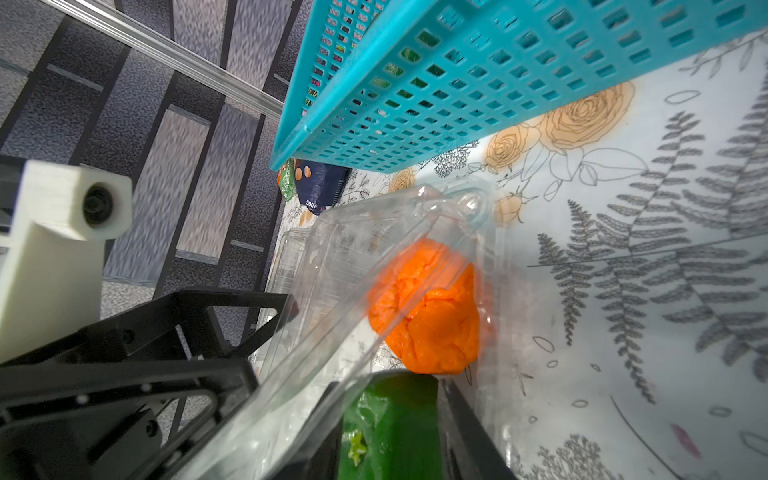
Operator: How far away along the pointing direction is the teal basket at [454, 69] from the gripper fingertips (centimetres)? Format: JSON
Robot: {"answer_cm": 6.8}
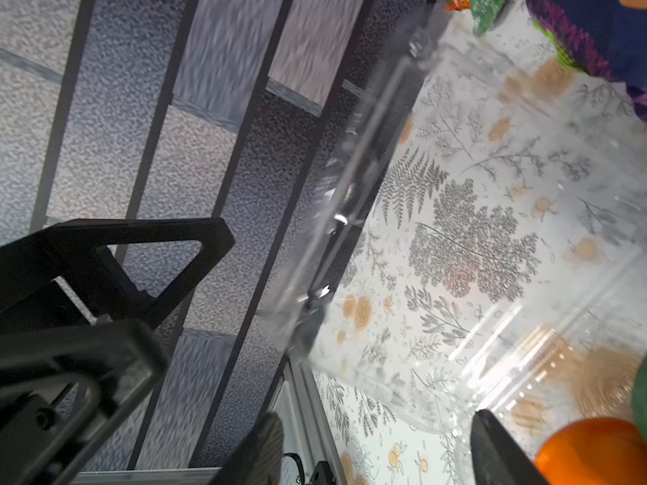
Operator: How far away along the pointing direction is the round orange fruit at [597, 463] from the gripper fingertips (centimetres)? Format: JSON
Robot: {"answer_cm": 1.5}
